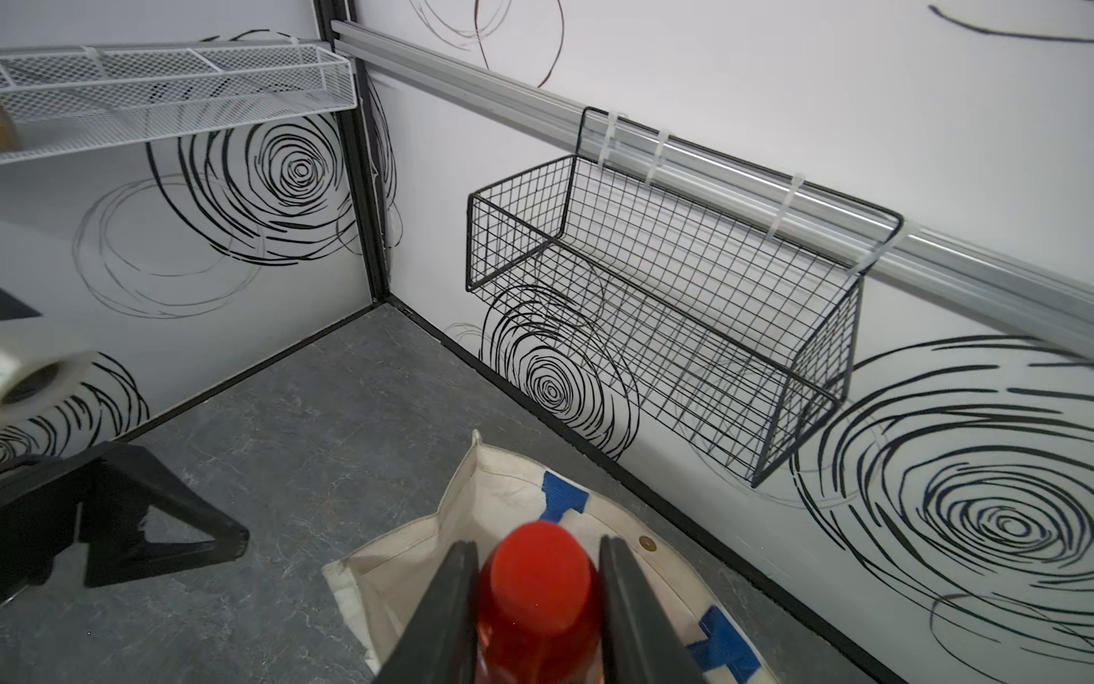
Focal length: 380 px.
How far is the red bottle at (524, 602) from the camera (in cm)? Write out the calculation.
Actual size ≈ 2.5 cm
Edges: (478, 602), (601, 602)
Apparent size = 601 - 478 = 123 px
Depth = focal length × actual size / apparent size = 380 × 2.5 / 123 = 7.7 cm
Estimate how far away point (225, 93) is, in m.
0.454
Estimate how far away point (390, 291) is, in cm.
82.8
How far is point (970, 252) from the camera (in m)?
0.251
